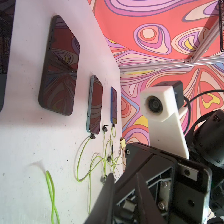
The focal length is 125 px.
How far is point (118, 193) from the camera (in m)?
0.108
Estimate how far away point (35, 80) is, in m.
0.166
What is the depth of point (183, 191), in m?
0.137
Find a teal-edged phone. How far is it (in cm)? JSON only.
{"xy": [96, 104], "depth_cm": 34.6}
